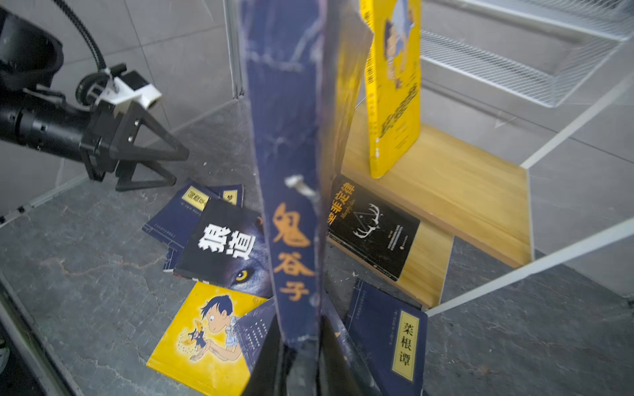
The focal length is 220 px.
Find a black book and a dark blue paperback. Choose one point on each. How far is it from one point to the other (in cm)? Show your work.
Black book: pixel (225, 256), depth: about 39.4 cm
Dark blue paperback: pixel (386, 325), depth: about 38.1 cm
Offset across the image: about 30.0 cm
Depth offset = 39.4 - 38.1 = 1.3 cm
Straight-line distance = sqrt(offset across the image^2 + depth offset^2) = sqrt(30.0^2 + 1.3^2) = 30.0 cm
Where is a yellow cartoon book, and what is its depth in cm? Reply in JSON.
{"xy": [196, 355], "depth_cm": 32.3}
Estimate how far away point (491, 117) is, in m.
0.468
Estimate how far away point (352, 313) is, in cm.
39.0
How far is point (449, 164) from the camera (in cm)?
34.6
